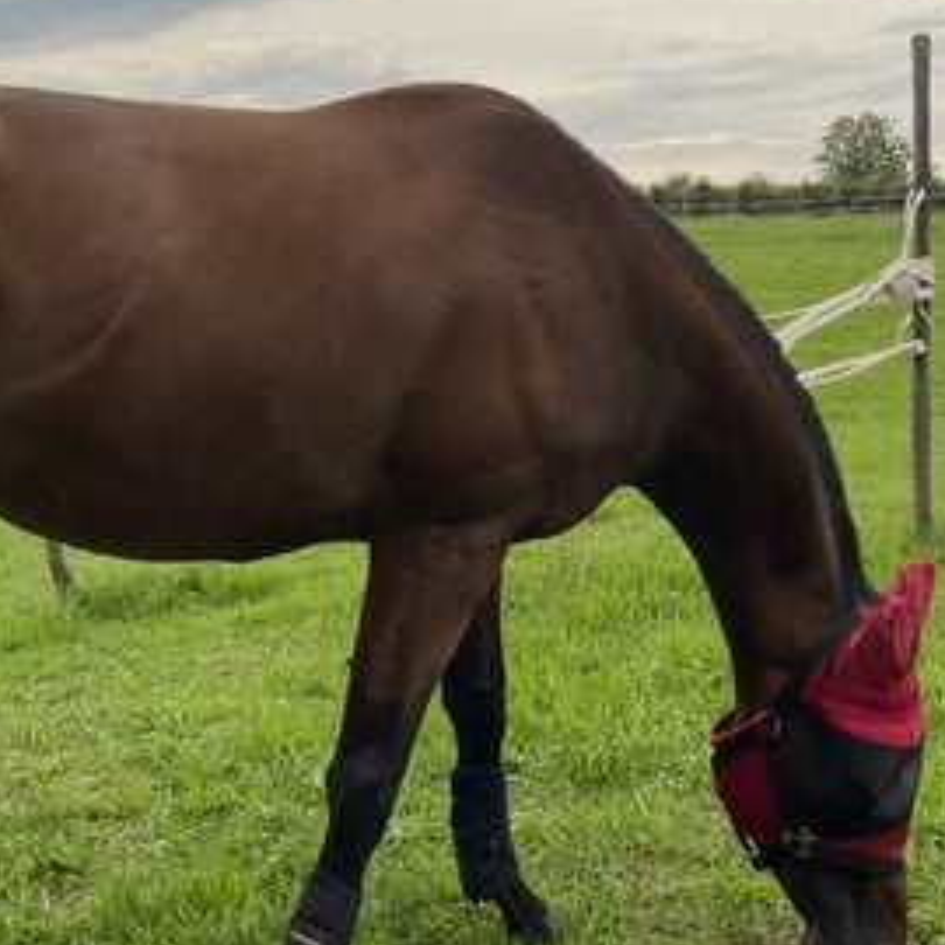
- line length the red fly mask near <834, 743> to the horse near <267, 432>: 103 cm
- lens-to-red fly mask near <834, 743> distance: 274 cm
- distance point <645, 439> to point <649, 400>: 7 cm
